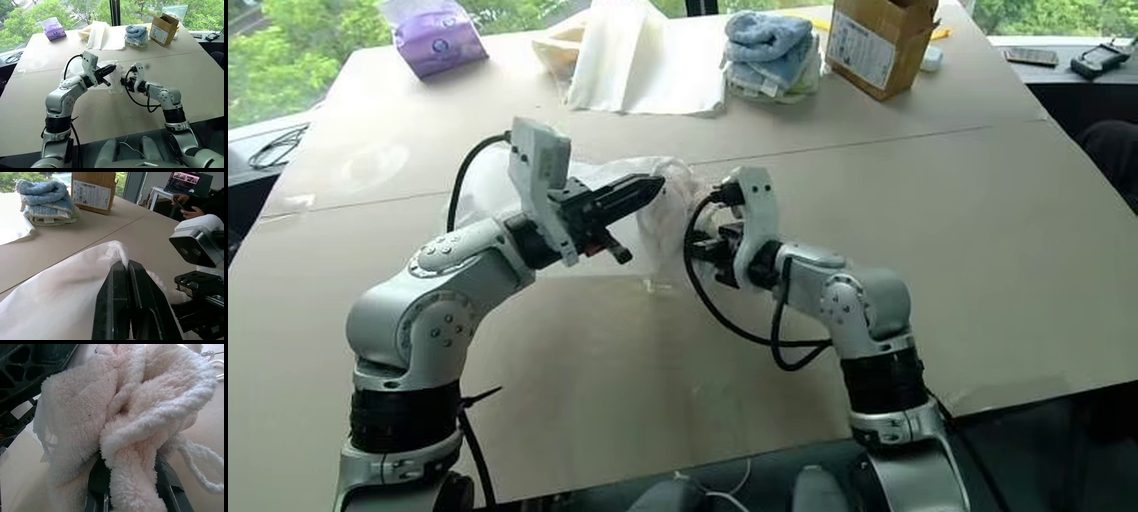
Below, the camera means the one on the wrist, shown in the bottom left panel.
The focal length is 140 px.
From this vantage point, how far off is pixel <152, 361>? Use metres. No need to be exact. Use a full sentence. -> Pixel <152, 361> appears at a camera distance of 0.06 m.
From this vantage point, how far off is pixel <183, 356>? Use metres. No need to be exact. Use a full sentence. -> Pixel <183, 356> appears at a camera distance of 0.06 m.
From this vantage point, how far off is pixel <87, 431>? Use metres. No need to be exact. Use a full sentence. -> Pixel <87, 431> appears at a camera distance of 0.06 m.
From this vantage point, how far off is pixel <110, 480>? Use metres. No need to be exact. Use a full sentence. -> Pixel <110, 480> appears at a camera distance of 0.05 m.
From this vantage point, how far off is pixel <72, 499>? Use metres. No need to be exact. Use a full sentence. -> Pixel <72, 499> appears at a camera distance of 0.07 m.
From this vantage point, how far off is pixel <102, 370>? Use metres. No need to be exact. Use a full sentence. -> Pixel <102, 370> appears at a camera distance of 0.06 m.
